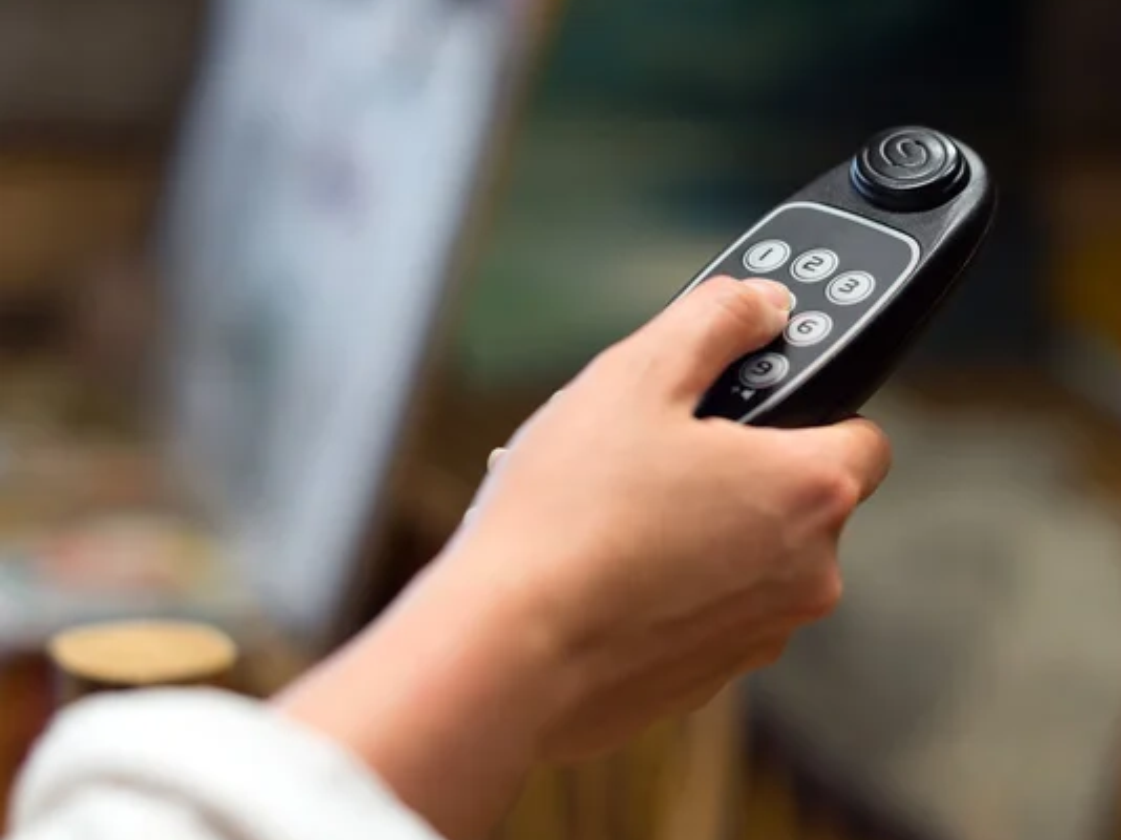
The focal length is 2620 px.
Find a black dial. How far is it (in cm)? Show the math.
Position in the image: (910, 169)
Endpoints: (853, 171), (966, 169)
Size in the image = sqrt((966 - 853)^2 + (171 - 169)^2) = 113 px
True size ≈ 2.6 cm
Depth = focal length * true size / size in the image = 2620 * 2.6 / 113 = 60.3 cm
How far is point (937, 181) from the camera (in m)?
0.59
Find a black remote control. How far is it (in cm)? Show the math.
Position in the image: (855, 274)
Endpoints: (742, 421), (956, 143)
Size in the image = sqrt((956 - 742)^2 + (421 - 143)^2) = 351 px
True size ≈ 7.7 cm
Depth = focal length * true size / size in the image = 2620 * 7.7 / 351 = 57.5 cm
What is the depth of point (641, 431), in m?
0.53
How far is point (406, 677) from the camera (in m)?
0.51
